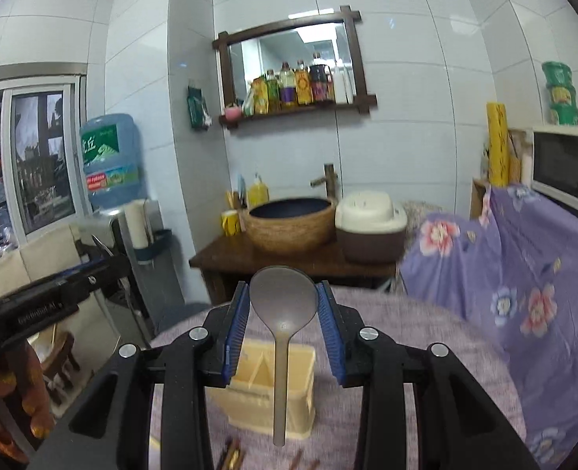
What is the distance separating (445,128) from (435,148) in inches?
4.75

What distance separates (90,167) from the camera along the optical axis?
0.698 metres

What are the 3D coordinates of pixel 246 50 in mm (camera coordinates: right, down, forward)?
(-222, -975, 996)

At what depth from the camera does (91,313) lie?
2.808 ft

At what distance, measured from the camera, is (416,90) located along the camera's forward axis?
871 millimetres

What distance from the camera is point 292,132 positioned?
110.8 cm

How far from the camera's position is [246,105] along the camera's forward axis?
1014mm

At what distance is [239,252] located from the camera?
96.7cm

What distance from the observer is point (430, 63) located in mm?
792

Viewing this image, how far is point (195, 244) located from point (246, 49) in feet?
3.408

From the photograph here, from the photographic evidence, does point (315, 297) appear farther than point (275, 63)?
No

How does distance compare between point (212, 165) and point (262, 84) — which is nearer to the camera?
point (262, 84)

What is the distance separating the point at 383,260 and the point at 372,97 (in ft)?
2.364

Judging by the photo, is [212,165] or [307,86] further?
[212,165]

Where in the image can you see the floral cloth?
(519, 271)

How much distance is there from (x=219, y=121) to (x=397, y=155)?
91.0 centimetres

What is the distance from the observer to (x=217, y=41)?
960 millimetres

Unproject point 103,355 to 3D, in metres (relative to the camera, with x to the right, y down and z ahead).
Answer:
(-0.954, 0.636, 0.862)
